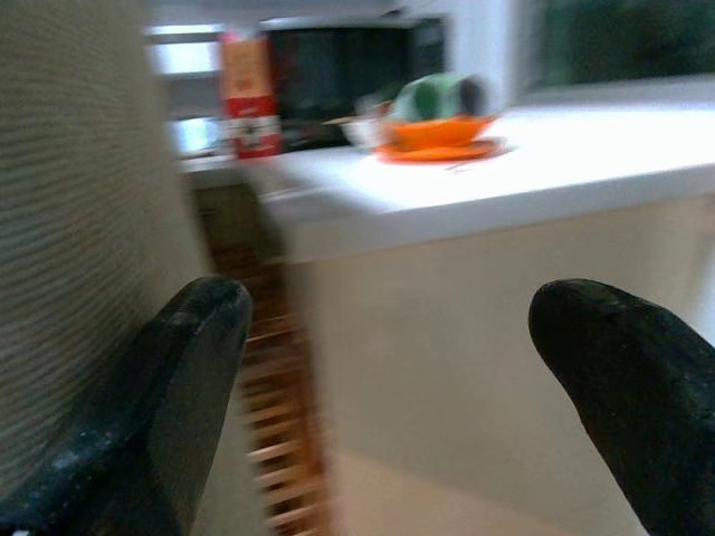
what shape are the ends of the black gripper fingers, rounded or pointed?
rounded
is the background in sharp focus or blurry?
blurry
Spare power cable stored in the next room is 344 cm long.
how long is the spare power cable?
344 cm
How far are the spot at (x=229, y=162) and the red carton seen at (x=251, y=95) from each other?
Approximately 160 mm
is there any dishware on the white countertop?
yes, there is
